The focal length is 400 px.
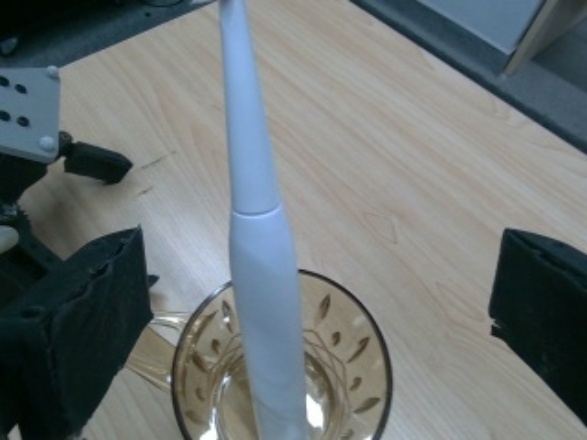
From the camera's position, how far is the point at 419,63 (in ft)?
1.26

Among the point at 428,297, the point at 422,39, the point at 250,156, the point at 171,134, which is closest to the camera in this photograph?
the point at 250,156

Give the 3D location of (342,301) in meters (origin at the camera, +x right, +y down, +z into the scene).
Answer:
(0.020, 0.033, 0.163)

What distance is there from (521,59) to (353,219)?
4.214 ft

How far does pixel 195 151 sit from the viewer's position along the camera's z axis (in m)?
0.32

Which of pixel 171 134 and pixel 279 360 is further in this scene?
pixel 171 134

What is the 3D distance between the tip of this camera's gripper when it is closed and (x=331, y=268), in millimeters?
161

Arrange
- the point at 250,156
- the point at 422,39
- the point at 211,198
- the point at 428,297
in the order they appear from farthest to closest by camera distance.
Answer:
the point at 422,39 → the point at 211,198 → the point at 428,297 → the point at 250,156

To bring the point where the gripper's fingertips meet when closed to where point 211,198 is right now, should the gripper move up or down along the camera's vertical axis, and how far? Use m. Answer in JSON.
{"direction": "up", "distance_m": 0.022}

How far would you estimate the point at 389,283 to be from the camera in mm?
268

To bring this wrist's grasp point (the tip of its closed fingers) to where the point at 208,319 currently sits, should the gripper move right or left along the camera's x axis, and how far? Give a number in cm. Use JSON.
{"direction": "left", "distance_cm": 4.0}

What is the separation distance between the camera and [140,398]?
222mm

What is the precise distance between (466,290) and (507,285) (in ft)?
0.65

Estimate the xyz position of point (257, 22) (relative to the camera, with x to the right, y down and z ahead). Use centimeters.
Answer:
(-3.6, -19.9, 40.1)

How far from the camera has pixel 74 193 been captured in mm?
290

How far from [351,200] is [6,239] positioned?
21.4cm

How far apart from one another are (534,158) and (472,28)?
1157 millimetres

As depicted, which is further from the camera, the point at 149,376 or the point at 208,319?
the point at 149,376

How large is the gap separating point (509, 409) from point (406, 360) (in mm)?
62

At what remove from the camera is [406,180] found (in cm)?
31.2

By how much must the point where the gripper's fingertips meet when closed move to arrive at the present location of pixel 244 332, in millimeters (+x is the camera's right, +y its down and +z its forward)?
(-24, 35, 34)

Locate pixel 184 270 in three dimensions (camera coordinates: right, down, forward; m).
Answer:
(-0.073, 0.034, 0.266)

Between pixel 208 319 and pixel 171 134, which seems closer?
pixel 208 319

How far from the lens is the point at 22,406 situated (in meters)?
0.06

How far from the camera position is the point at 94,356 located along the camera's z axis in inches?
2.73

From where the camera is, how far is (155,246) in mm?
273

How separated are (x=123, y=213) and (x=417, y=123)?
24.8 cm
